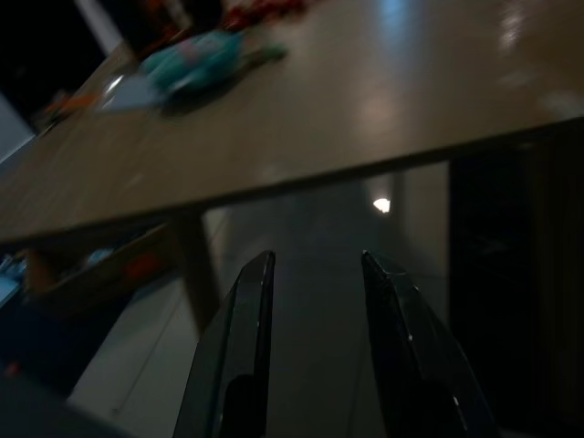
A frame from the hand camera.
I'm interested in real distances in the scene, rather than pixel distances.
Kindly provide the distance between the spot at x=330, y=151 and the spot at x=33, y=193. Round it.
about 27 centimetres
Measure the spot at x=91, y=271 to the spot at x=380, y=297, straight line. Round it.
about 117 centimetres
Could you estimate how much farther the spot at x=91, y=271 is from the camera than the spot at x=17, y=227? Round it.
about 78 centimetres
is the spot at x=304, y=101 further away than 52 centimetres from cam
no
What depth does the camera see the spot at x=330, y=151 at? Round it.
about 26 centimetres
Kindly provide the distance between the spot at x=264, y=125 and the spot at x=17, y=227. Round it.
about 21 centimetres
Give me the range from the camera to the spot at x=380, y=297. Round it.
about 9 centimetres
